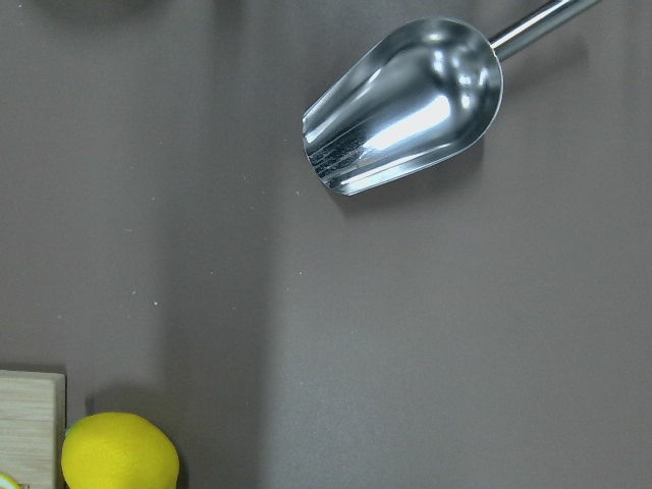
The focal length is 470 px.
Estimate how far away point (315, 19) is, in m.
0.373
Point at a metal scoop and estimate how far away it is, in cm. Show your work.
Location: (408, 102)
Opposite edges: (410, 24), (488, 129)
Size in the image = √((488 − 410)² + (129 − 24)²) = 131 px
Actual size ≈ 9.4 cm
Distance = focal length × actual size ÷ size in the image = 470 × 9.4 ÷ 131 = 33.7 cm
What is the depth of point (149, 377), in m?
0.382
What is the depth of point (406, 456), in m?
0.376
